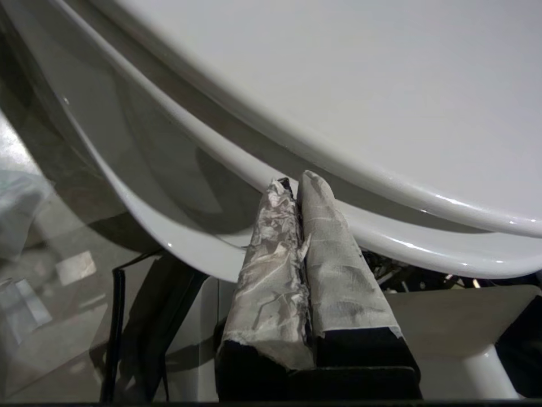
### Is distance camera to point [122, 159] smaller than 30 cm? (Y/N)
N

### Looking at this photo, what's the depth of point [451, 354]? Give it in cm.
33.5 cm

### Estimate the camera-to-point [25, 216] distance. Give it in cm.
65.9 cm

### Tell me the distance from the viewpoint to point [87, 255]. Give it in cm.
69.8 cm

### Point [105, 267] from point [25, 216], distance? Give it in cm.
17.1 cm

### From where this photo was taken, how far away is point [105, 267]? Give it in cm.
71.5 cm

